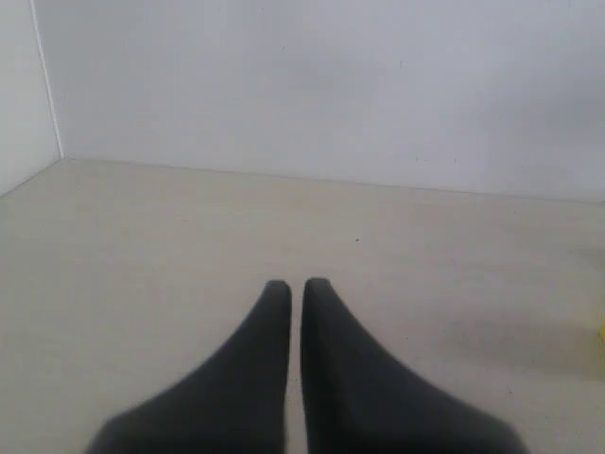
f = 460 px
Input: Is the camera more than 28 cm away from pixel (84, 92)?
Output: Yes.
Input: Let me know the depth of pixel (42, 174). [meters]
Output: 0.661 m or so.
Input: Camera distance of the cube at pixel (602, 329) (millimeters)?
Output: Roughly 418 mm from the viewpoint.
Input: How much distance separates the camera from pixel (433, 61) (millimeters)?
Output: Somewhere near 582 mm.
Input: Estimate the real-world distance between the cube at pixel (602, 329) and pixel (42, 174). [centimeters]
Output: The distance is about 69.4 cm.
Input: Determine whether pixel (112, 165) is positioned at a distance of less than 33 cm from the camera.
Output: No.
